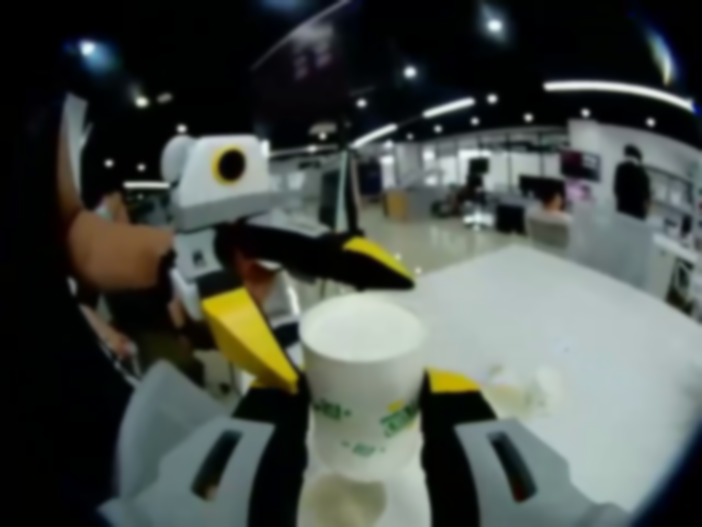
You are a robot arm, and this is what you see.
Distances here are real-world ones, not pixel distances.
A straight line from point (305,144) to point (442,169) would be 12 feet long.
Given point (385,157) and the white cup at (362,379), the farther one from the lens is point (385,157).
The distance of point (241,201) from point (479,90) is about 15 feet.
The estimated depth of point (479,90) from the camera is 9 feet.
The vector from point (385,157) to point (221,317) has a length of 20 feet.
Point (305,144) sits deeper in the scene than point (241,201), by 17 feet.
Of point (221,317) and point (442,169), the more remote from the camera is point (442,169).
